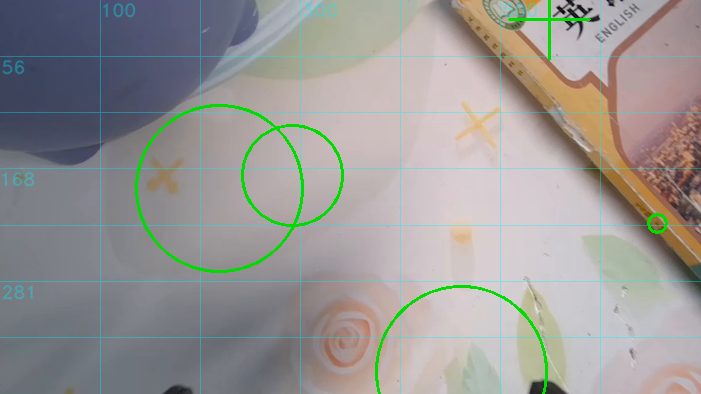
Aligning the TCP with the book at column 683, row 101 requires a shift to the right.
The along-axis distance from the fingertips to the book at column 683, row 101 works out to 13.9 centimeters.
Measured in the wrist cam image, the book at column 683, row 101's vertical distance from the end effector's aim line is 3.4 centimeters up.
